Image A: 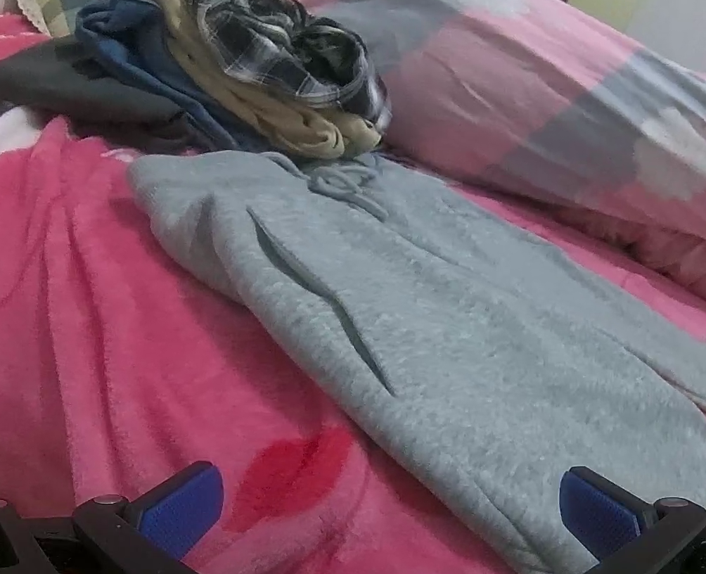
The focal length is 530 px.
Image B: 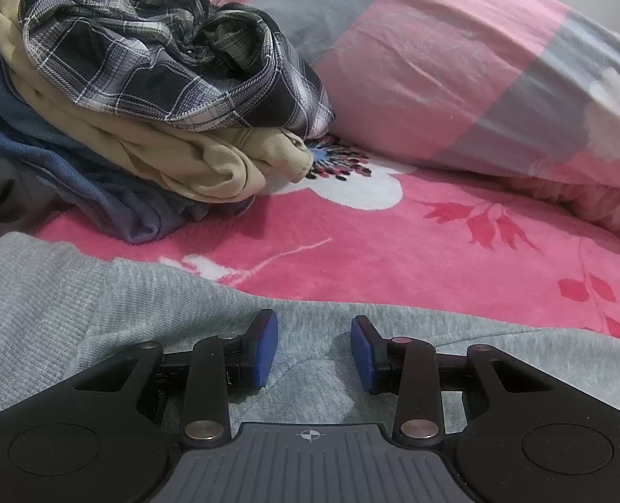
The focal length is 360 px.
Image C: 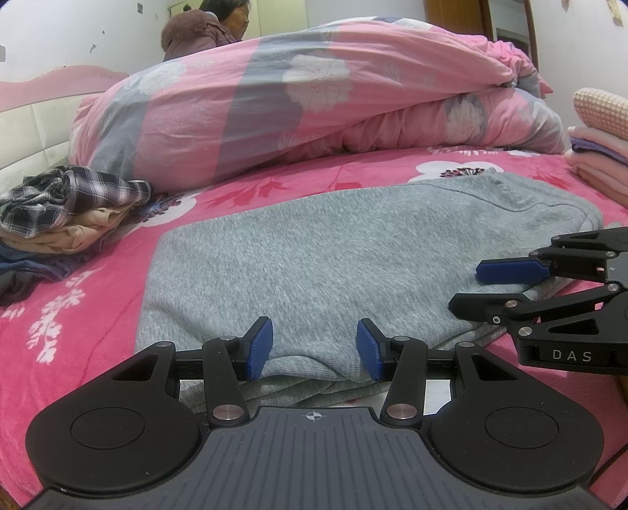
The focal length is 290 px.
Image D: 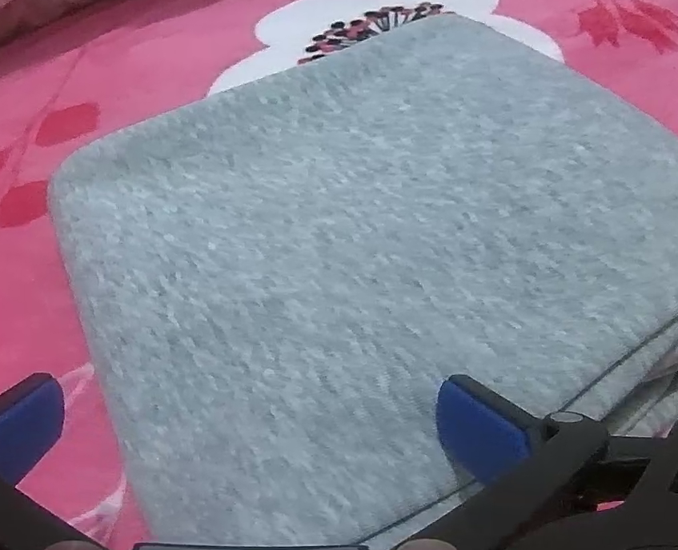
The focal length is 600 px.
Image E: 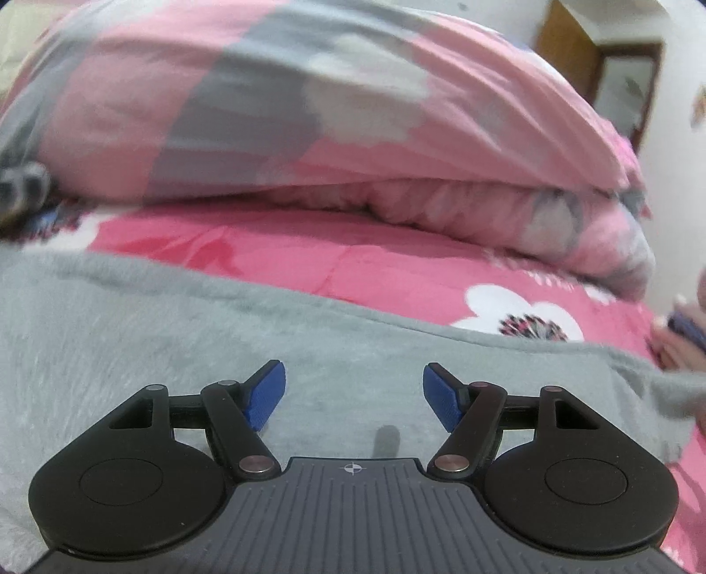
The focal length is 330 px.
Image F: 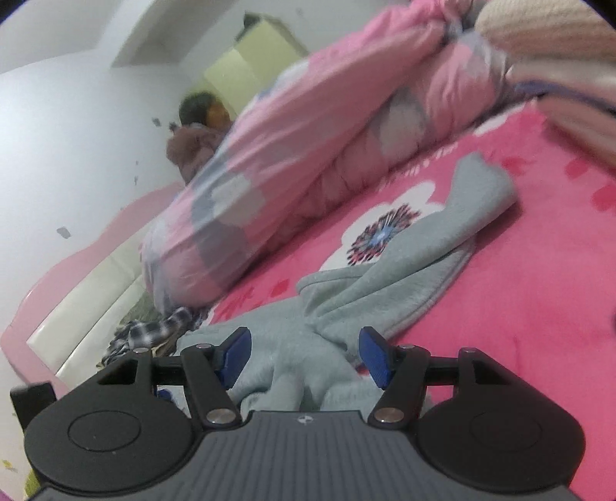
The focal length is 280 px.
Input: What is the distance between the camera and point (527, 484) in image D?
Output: Around 78mm.
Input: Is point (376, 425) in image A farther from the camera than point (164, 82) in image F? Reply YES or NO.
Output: NO.
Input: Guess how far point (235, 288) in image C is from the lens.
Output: Around 201mm.
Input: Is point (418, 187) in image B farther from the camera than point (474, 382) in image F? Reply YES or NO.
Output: YES.
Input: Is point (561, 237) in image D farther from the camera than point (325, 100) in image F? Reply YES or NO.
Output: NO.
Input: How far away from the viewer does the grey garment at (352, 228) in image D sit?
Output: Around 204mm.
